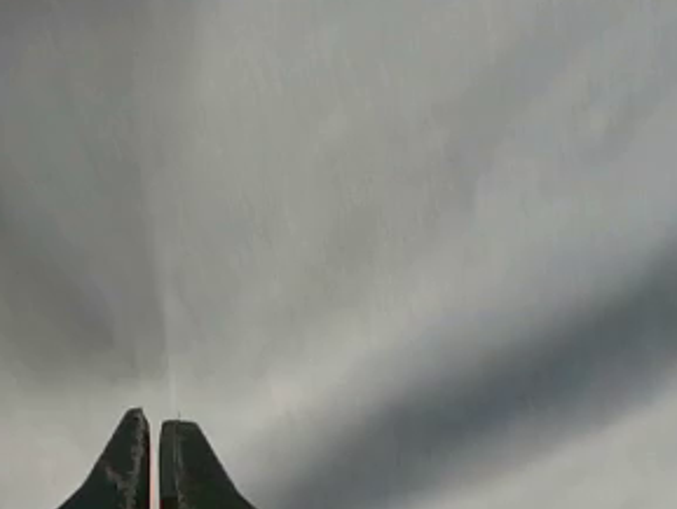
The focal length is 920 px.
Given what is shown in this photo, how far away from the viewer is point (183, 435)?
0.129m

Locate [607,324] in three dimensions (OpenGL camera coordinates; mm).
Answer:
(50, -14, -184)

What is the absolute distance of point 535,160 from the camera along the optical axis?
0.156 metres

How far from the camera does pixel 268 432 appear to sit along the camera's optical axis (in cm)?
17.8

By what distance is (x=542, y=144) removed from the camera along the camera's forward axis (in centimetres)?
15.4

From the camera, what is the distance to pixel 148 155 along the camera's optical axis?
13.4cm

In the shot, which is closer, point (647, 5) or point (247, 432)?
point (647, 5)

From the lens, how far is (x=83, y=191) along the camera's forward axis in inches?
5.29

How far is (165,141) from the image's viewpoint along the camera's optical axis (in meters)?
0.134

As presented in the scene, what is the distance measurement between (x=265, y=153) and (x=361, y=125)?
0.015 m

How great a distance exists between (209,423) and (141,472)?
6.0 centimetres

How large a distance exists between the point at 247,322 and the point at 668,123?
0.246 ft

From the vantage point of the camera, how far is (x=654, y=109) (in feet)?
0.511

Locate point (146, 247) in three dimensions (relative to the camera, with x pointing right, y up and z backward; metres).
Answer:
(-0.031, 0.001, -0.144)

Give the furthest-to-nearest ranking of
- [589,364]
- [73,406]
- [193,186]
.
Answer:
[589,364] → [73,406] → [193,186]

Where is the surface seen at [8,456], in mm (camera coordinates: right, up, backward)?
(-62, -38, -164)

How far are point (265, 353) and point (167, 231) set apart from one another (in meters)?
0.033

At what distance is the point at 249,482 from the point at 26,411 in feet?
0.163

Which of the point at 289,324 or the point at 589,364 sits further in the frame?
the point at 589,364

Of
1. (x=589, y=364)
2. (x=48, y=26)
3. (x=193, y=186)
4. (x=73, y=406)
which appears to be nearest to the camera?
(x=48, y=26)

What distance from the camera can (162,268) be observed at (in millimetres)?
147

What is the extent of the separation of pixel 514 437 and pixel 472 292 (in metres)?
0.045
